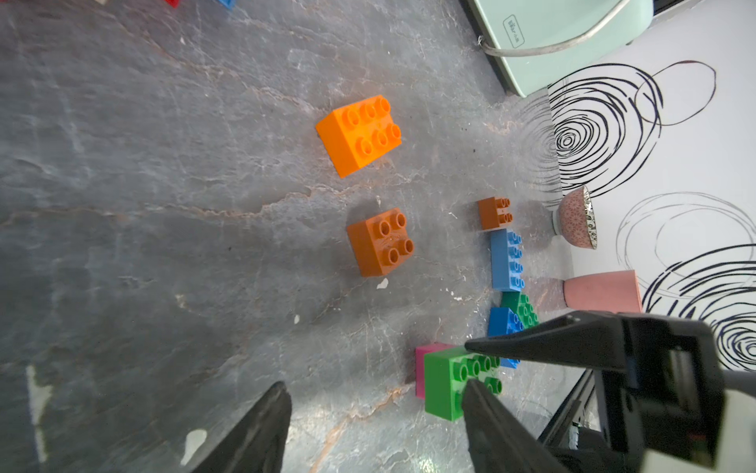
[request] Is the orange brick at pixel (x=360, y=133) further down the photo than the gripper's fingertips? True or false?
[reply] false
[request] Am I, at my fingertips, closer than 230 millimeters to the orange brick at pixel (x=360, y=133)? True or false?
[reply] true
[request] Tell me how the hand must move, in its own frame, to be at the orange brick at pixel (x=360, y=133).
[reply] left 8 millimeters; up 70 millimeters; forward 102 millimeters
